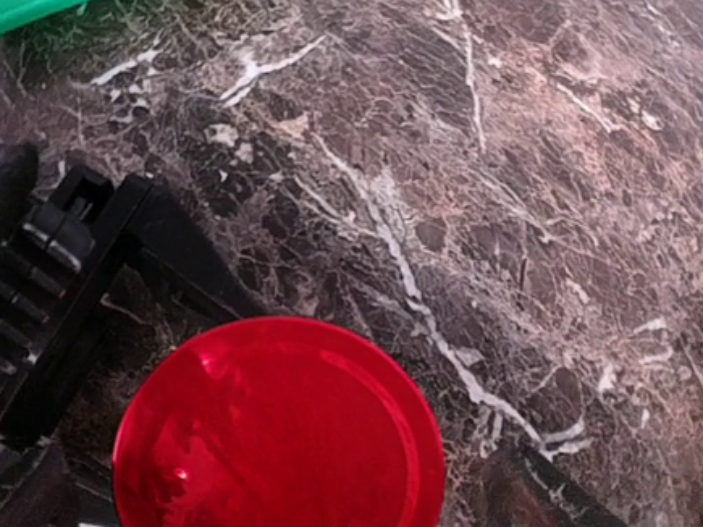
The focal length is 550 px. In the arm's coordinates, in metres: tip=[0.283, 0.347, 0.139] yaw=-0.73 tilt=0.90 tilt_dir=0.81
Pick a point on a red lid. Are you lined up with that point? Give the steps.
Red lid: at (280, 451)
Going straight down, the gripper lands at: (279, 474)
Gap right in the picture ~ 0.000 m
Gap up in the picture ~ 0.004 m
Picture right, in the arm's axes = (cos(yaw), sin(yaw)) = (cos(-0.73), sin(-0.73)) = (0.745, -0.667)
Picture up, in the arm's axes = (-sin(yaw), cos(yaw)) = (0.667, 0.745)
Move = gap right * picture right + gap up * picture up = 0.000 * (0.745, -0.667) + 0.004 * (0.667, 0.745) = (0.003, 0.003) m
Target = tip + move = (0.283, 0.347) + (0.003, 0.003) = (0.286, 0.350) m
Distance to move = sqrt(0.003**2 + 0.003**2) = 0.004 m
Lined up (within 0.02 m)? 0.004 < 0.02, so yes
